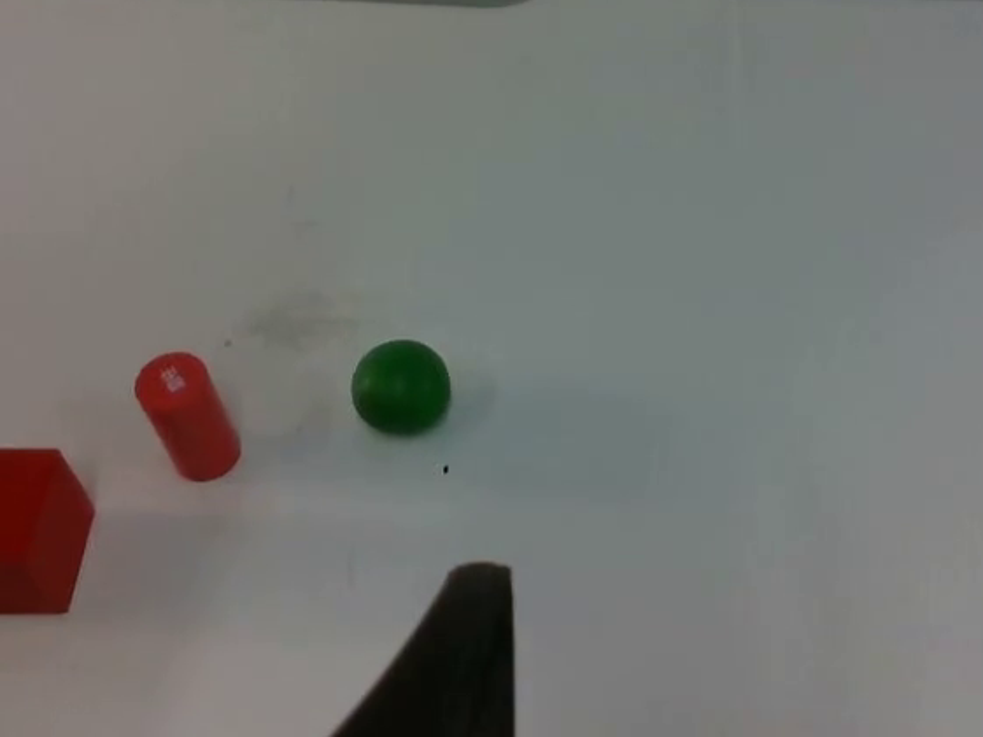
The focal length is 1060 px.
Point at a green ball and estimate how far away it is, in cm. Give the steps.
Location: (400, 386)
Opposite edges: (351, 388), (451, 388)
Size in pixels = 451 - 351 = 100 px
Physical size: about 4.4 cm
Depth = focal length * physical size / size in pixels = 1060 * 4.4 / 100 = 46.6 cm
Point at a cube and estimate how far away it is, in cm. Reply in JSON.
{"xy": [39, 533], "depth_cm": 40.8}
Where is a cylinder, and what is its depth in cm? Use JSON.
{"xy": [186, 415], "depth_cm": 43.3}
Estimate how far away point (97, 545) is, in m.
0.453
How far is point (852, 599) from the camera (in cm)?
44.7
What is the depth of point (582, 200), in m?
0.591
